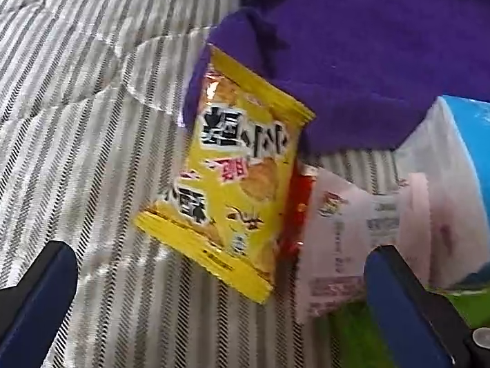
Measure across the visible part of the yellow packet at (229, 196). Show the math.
Real span ≈ 7.8 cm
Edges: (199, 263), (278, 89)
Span in the image = √((278 - 199)² + (263 - 89)²) = 191 px
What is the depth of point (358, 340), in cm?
15.2
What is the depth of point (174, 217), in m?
0.174
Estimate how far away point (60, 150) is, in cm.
20.4
